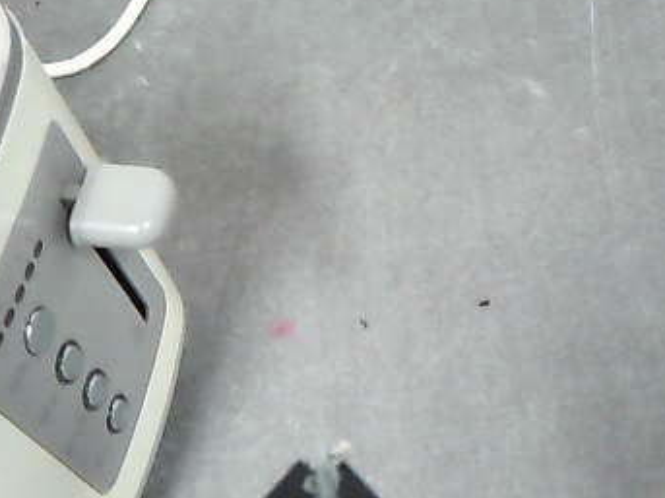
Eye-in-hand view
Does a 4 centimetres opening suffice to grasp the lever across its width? yes
